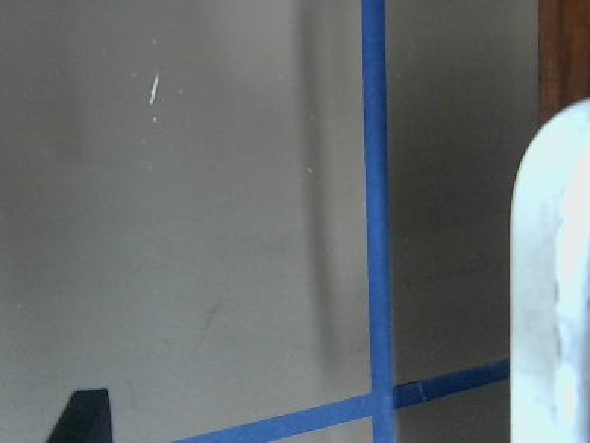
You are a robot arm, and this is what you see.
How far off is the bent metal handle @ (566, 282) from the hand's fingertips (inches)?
roughly 2.4 in
